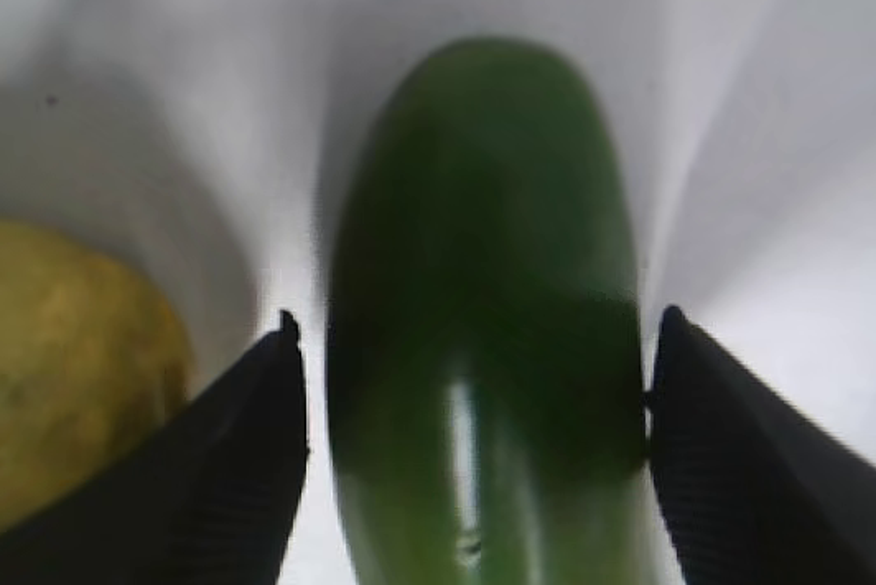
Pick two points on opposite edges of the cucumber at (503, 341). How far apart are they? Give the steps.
Real span ≈ 4.7 cm
Opposite edges: (329, 352), (639, 333)
Span in pixels = √((639 − 329)² + (352 − 333)²) = 311 px
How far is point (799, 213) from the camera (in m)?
0.128
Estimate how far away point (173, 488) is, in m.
0.078
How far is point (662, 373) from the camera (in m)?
0.113
